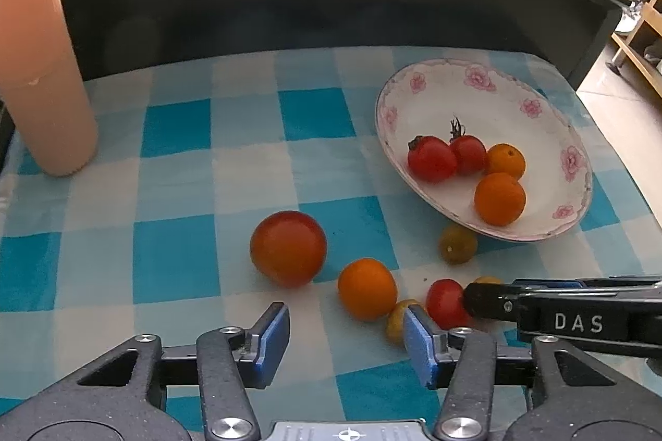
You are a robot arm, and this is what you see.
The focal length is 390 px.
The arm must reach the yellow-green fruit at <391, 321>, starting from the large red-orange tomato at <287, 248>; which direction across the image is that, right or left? Right
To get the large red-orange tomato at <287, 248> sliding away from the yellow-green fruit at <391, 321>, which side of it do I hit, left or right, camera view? Right
